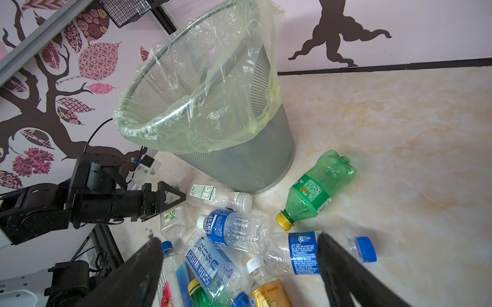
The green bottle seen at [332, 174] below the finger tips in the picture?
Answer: No.
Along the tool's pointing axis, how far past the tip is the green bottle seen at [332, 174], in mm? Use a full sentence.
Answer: The green bottle seen at [332, 174] lies ahead of the gripper tips, along the gripper axis, by 181 millimetres.
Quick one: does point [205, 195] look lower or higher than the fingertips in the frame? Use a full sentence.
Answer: In the frame, point [205, 195] appears higher than the fingertips.
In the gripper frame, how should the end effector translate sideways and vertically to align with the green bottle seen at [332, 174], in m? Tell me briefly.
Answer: You'd move 0.164 metres to the right and 0.088 metres down.
